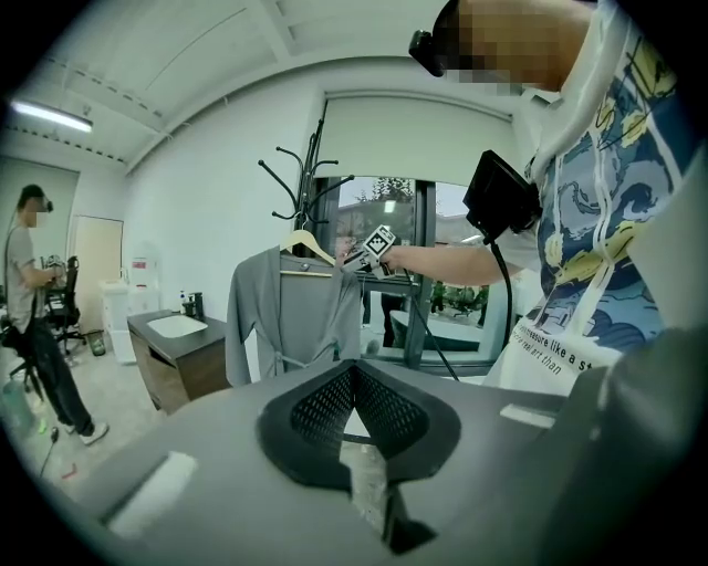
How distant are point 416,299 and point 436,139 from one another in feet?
3.578

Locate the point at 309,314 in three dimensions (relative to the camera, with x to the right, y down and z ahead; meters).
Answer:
(-0.160, 0.122, 0.583)

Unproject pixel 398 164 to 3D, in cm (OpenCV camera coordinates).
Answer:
(28.7, -74.5, 92.1)

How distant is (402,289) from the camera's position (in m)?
1.014

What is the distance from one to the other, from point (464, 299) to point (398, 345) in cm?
57.7

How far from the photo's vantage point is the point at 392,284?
1023 mm

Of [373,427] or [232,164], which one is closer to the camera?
[373,427]

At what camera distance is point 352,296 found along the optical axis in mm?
608

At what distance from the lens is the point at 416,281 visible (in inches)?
38.79

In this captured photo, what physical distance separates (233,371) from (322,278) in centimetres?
50.1

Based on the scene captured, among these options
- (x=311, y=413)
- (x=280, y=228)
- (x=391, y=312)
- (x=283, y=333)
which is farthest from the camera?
(x=391, y=312)

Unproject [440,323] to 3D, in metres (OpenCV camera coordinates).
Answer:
(0.624, 0.308, 1.101)

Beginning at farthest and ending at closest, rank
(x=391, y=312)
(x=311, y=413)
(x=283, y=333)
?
(x=391, y=312) → (x=283, y=333) → (x=311, y=413)

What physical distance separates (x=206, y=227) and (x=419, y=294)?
1550 mm

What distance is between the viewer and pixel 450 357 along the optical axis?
3.623ft

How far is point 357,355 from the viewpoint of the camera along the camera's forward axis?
609 mm

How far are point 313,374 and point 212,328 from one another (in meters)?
1.141

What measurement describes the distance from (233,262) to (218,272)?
16.7cm

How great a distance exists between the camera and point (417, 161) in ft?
2.956

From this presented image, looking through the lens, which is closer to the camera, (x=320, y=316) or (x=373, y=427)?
(x=373, y=427)

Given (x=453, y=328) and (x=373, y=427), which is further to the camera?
(x=453, y=328)

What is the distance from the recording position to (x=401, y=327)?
1083mm

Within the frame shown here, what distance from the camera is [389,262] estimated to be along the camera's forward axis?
1.735 ft
